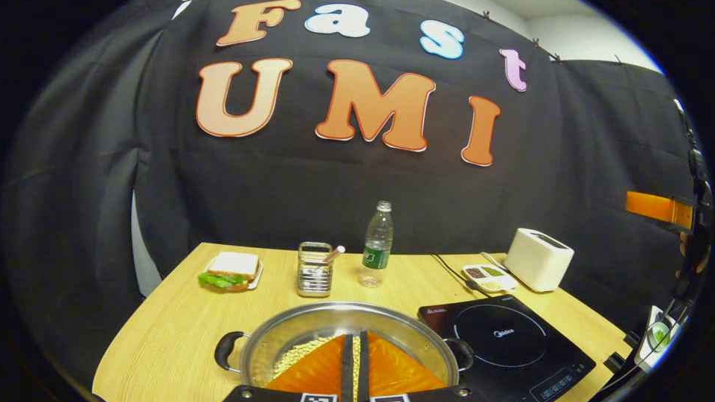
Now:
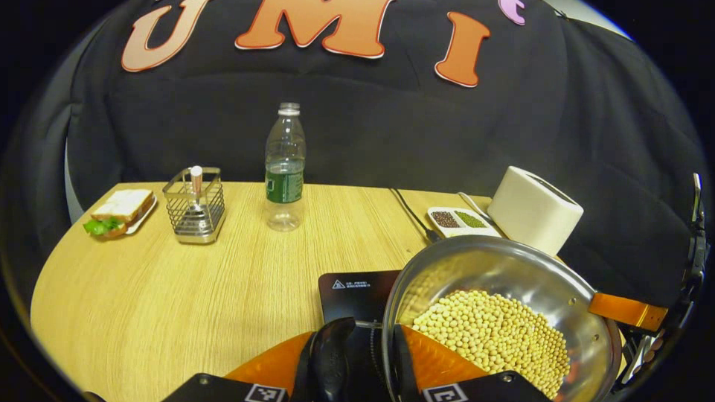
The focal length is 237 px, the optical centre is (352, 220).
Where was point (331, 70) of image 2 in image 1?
[389, 161]
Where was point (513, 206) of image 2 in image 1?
[522, 257]
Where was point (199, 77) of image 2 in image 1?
[283, 159]
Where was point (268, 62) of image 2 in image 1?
[342, 152]
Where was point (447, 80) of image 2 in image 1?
[470, 163]
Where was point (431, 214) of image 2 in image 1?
[465, 270]
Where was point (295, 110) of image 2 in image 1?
[388, 207]
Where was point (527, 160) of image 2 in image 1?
[531, 218]
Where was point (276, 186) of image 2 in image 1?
[375, 258]
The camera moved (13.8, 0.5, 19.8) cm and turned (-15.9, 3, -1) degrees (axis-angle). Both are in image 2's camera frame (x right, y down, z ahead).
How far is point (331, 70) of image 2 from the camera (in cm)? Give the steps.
Same point in image 1: (389, 161)
Lens distortion: too large to triangulate
Estimated depth ≈ 45.3 cm
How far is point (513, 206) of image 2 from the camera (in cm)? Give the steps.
Same point in image 1: (522, 257)
Lens distortion: too large to triangulate
Estimated depth ≈ 45.1 cm
